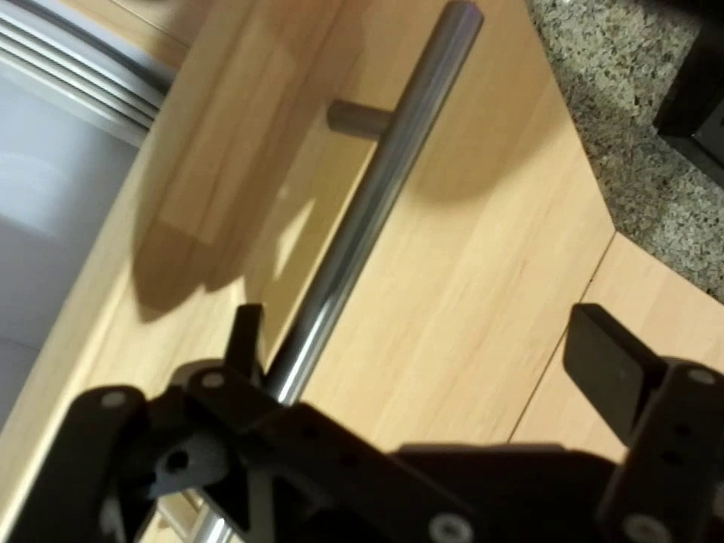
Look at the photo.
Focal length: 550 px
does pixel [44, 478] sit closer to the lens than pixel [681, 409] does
Yes.
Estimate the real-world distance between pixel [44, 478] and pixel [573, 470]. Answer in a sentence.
Between pixel [44, 478] and pixel [573, 470], the distance is 86 mm.
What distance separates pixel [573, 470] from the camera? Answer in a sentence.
The z-distance from the camera to pixel [573, 470] is 95 mm.
